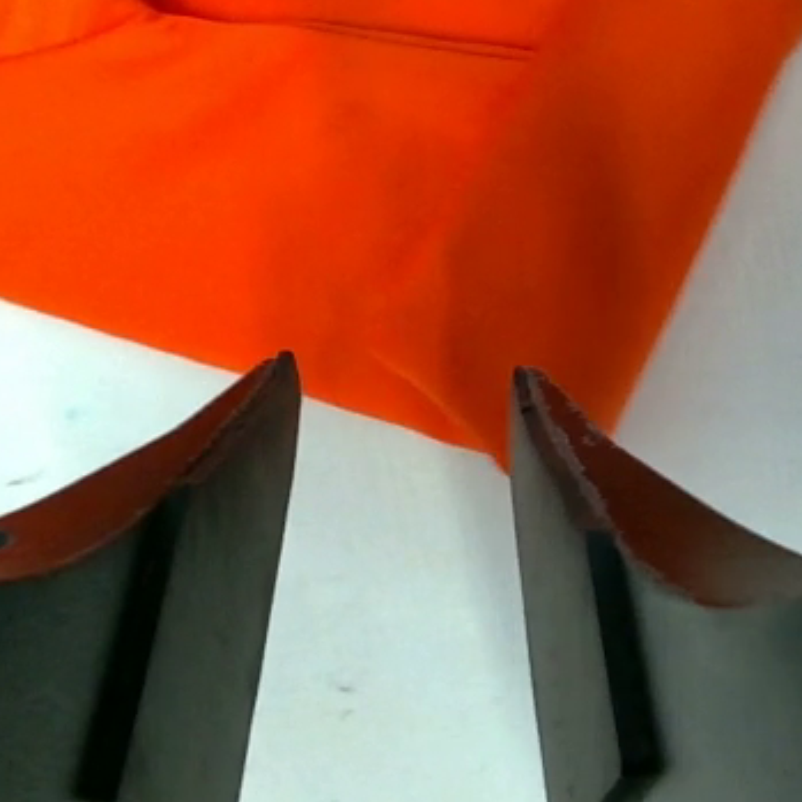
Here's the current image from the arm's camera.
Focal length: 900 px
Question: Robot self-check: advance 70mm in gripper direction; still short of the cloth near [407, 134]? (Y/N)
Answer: Y

